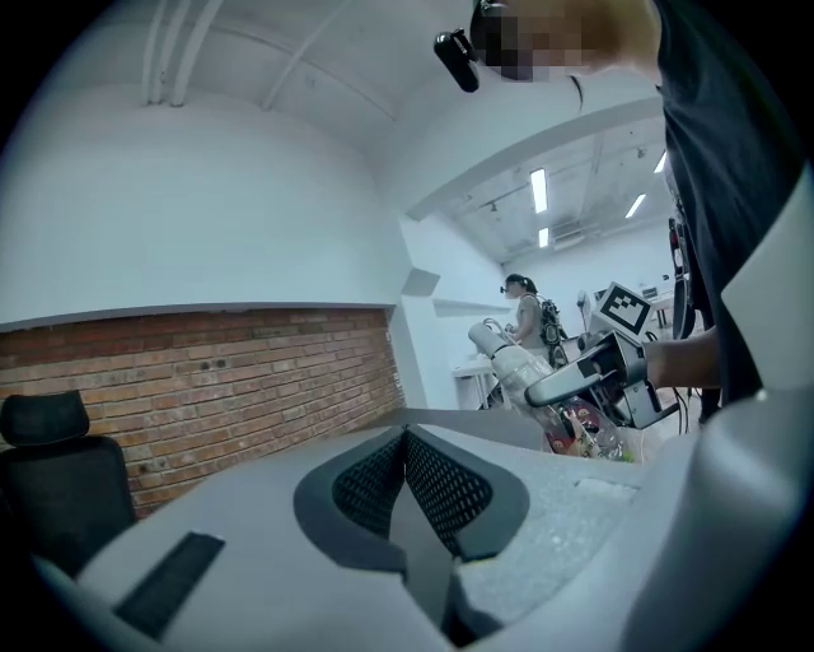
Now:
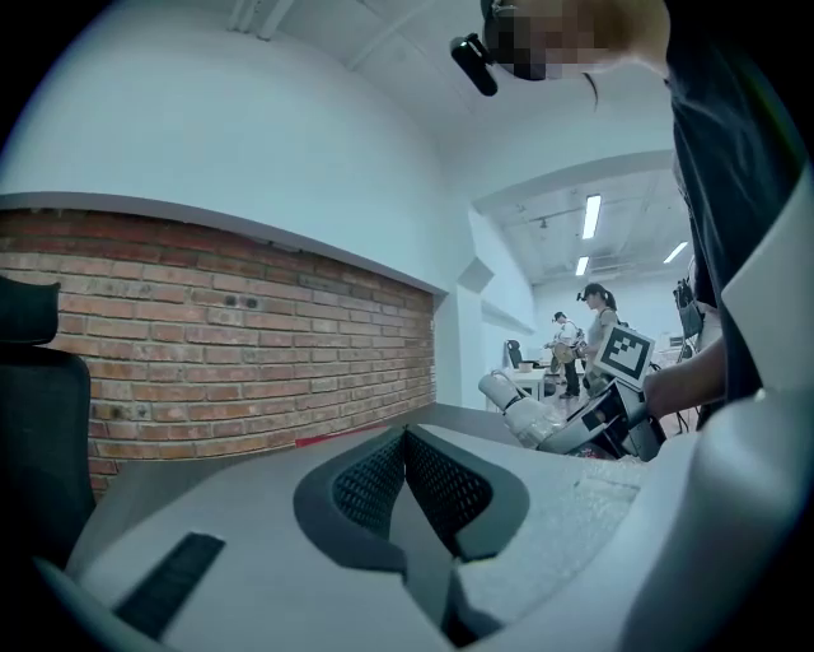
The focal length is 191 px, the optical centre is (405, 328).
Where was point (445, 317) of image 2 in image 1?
[398, 327]
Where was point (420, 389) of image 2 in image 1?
[386, 396]
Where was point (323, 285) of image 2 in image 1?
[275, 332]
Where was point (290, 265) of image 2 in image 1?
[244, 324]
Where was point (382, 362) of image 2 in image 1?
[342, 382]
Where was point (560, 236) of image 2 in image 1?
[514, 214]
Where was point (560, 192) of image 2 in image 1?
[504, 174]
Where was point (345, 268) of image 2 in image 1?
[291, 311]
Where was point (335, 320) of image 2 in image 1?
[291, 358]
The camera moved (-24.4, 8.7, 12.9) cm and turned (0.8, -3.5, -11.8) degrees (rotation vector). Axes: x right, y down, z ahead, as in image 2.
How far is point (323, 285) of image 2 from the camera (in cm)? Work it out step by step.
Same point in image 1: (275, 332)
Lens distortion: too large to triangulate
Depth by eye ~ 77.1 cm
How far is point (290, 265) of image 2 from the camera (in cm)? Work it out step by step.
Same point in image 1: (244, 324)
Lens distortion: too large to triangulate
Depth by eye ~ 66.8 cm
